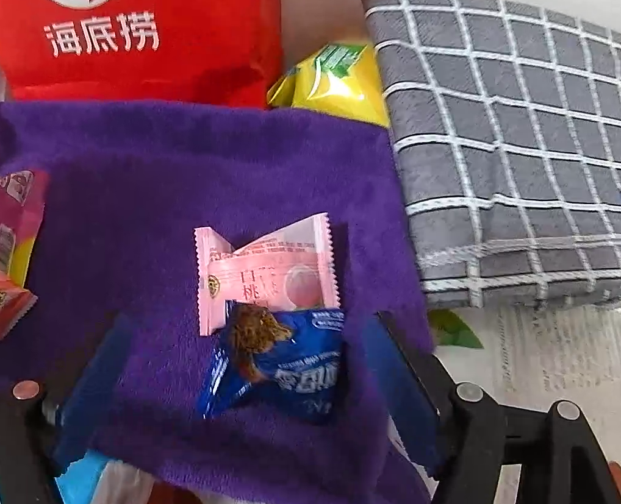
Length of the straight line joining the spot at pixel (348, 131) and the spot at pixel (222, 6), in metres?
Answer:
They're about 0.107 m apart.
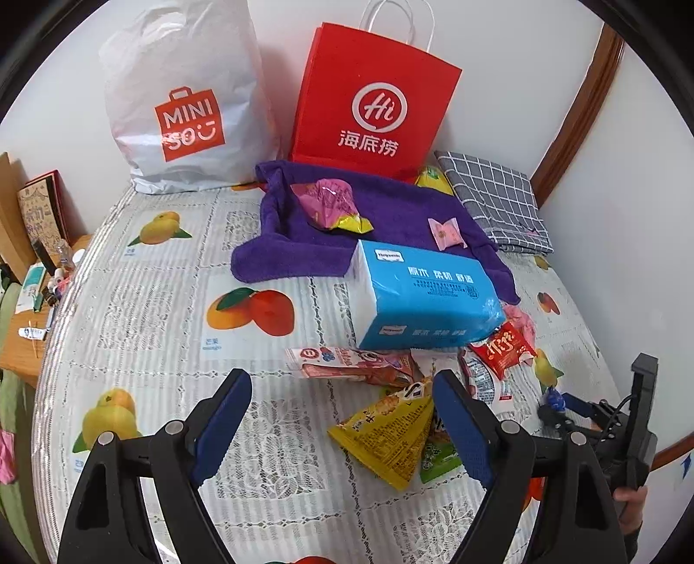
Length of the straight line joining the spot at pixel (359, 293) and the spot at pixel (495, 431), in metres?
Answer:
They're about 0.186 m apart.
